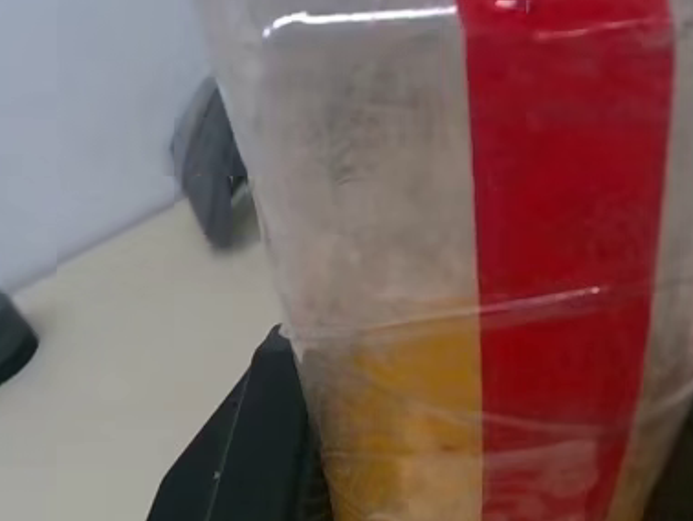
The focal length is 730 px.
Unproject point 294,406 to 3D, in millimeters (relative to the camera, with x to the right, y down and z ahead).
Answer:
(-5, 13, 66)

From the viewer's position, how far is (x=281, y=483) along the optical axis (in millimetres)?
59

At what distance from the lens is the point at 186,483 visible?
0.062m

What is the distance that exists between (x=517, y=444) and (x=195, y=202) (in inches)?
17.17

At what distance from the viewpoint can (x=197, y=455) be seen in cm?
6.4

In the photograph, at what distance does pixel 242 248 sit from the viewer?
18.11 inches

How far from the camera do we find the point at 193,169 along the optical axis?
47.1 cm

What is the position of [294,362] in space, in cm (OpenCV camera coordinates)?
(-0.5, 1.0, 7.2)

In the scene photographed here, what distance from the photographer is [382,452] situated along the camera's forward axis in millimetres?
64

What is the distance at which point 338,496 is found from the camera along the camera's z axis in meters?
0.069

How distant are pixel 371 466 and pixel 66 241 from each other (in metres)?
0.529

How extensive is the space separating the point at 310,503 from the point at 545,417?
0.83 inches

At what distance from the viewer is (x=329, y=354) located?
0.205ft

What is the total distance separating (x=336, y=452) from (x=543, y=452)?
0.062ft

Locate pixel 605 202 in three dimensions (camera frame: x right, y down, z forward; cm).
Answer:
(2.0, -0.4, 5.3)

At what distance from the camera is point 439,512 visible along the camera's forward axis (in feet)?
0.214
